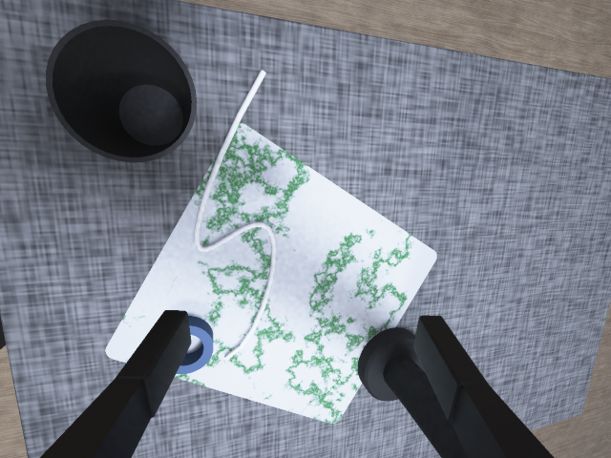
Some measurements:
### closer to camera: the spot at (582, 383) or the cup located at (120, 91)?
the cup located at (120, 91)

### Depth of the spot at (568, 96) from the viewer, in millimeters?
378 millimeters

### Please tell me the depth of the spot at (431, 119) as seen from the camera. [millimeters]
327 millimeters

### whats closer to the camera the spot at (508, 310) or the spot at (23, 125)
the spot at (23, 125)

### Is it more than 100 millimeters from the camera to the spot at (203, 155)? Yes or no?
yes

